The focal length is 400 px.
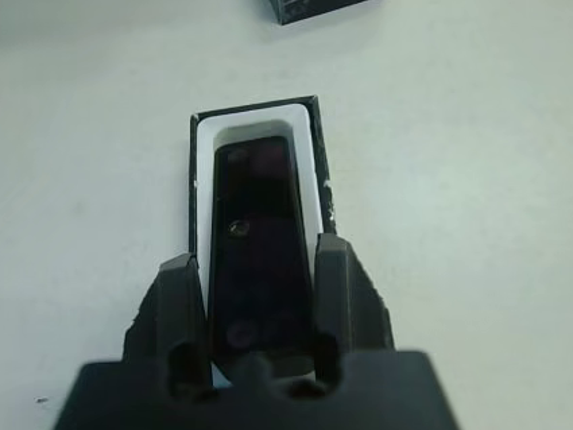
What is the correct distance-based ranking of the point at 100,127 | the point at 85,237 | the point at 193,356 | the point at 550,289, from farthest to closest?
the point at 100,127 > the point at 85,237 > the point at 550,289 > the point at 193,356

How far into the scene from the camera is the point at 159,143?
0.590 feet

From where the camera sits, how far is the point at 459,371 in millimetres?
128

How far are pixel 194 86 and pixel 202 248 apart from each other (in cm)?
9.9

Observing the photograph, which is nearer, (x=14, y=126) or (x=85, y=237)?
(x=85, y=237)

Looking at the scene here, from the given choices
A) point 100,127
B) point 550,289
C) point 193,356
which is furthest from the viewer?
point 100,127

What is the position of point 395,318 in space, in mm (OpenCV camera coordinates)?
(38, 36, 137)

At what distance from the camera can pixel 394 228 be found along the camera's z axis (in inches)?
6.02

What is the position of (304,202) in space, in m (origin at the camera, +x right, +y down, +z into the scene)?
(0.006, -0.004, 0.132)

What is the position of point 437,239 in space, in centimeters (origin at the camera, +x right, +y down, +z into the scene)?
(5.5, 0.9, 15.0)

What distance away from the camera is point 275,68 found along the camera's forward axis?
195 mm

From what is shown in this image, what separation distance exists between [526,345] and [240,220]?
0.101 metres

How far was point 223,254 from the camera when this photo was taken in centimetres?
12.2

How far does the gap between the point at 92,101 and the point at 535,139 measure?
0.635ft

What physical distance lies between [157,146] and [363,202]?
0.093 metres

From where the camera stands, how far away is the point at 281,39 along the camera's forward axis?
0.665 ft

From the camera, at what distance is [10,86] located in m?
0.204

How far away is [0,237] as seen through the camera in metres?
0.164

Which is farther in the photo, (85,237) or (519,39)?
(519,39)

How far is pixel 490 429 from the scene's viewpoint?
119mm

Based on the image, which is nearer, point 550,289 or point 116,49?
point 550,289

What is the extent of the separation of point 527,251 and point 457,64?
0.089 meters

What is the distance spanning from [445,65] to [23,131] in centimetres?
19.5
